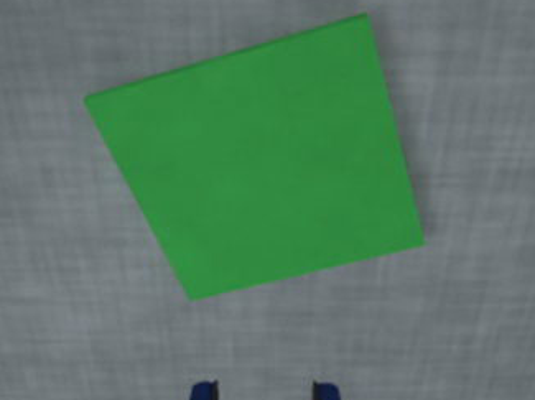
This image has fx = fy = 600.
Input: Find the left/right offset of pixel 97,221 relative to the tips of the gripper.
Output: With respect to the gripper tips, the lateral displacement of pixel 97,221 is 7.0 centimeters to the left.
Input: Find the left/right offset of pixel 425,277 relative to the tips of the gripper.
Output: With respect to the gripper tips, the lateral displacement of pixel 425,277 is 6.8 centimeters to the right.
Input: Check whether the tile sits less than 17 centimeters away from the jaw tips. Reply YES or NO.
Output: YES.
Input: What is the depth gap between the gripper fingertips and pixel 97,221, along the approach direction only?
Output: Measured along the approach axis, the fingertips are short of pixel 97,221 by 11.1 centimeters.
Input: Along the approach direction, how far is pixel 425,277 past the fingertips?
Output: In the pointing direction, the distance still to close between the jaws and pixel 425,277 is 11.3 centimeters.
